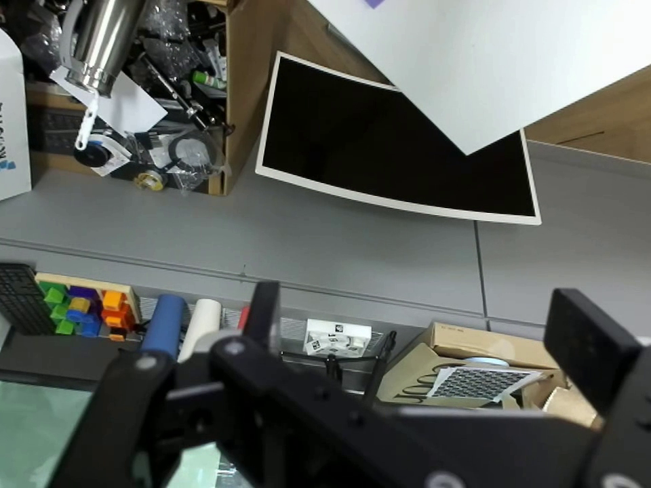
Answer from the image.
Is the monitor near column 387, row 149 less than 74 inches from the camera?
yes
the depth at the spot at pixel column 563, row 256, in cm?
144.4
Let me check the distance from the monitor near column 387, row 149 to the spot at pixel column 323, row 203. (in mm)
222
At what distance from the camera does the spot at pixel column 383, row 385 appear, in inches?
56.8
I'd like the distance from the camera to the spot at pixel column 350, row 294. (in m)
1.224
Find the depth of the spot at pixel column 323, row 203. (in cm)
135.3
